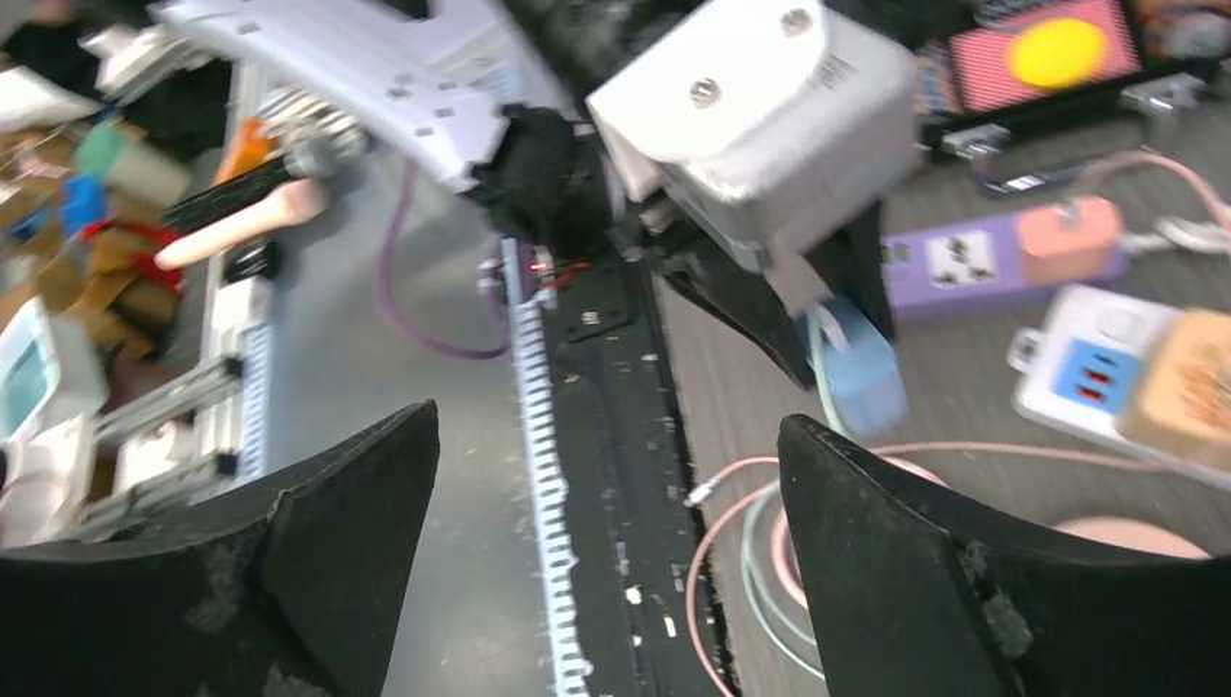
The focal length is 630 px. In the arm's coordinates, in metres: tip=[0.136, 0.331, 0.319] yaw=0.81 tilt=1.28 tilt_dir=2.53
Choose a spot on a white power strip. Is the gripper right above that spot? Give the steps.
White power strip: pixel (1109, 325)
Spot straight below the gripper: (819, 530)
Offset right in the picture ≈ 0.172 m
Offset up in the picture ≈ 0.099 m
Picture right, in the arm's axes = (cos(yaw), sin(yaw)) = (cos(0.81), sin(0.81)) = (0.689, 0.724)
Picture up, in the arm's axes = (-sin(yaw), cos(yaw)) = (-0.724, 0.689)
Move = offset right × picture right + offset up × picture up = 0.172 × (0.689, 0.724) + 0.099 × (-0.724, 0.689) = (0.047, 0.193) m
Target = tip + move = (0.136, 0.331) + (0.047, 0.193) = (0.183, 0.524) m
Length of the move = √(0.047² + 0.193²) = 0.199 m
Lined up (within 0.02 m)? 0.199 ≥ 0.02, so no
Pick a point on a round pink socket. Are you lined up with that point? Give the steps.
Round pink socket: pixel (1143, 530)
Spot straight below the gripper: (819, 530)
Offset right in the picture ≈ 0.162 m
Offset up in the picture ≈ -0.008 m
Picture right, in the arm's axes = (cos(yaw), sin(yaw)) = (cos(0.81), sin(0.81)) = (0.689, 0.724)
Picture up, in the arm's axes = (-sin(yaw), cos(yaw)) = (-0.724, 0.689)
Move = offset right × picture right + offset up × picture up = 0.162 × (0.689, 0.724) + (-0.008) × (-0.724, 0.689) = (0.117, 0.112) m
Target = tip + move = (0.136, 0.331) + (0.117, 0.112) = (0.253, 0.443) m
Length of the move = √(0.117² + 0.112²) = 0.162 m
Lined up (within 0.02 m)? 0.162 ≥ 0.02, so no
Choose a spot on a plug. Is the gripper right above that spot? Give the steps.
Plug: pixel (1070, 231)
Spot straight below the gripper: (819, 530)
Offset right in the picture ≈ 0.155 m
Offset up in the picture ≈ 0.138 m
Picture right, in the arm's axes = (cos(yaw), sin(yaw)) = (cos(0.81), sin(0.81)) = (0.689, 0.724)
Picture up, in the arm's axes = (-sin(yaw), cos(yaw)) = (-0.724, 0.689)
Move = offset right × picture right + offset up × picture up = 0.155 × (0.689, 0.724) + 0.138 × (-0.724, 0.689) = (0.007, 0.207) m
Target = tip + move = (0.136, 0.331) + (0.007, 0.207) = (0.143, 0.538) m
Length of the move = √(0.007² + 0.207²) = 0.207 m
Lined up (within 0.02 m)? 0.207 ≥ 0.02, so no
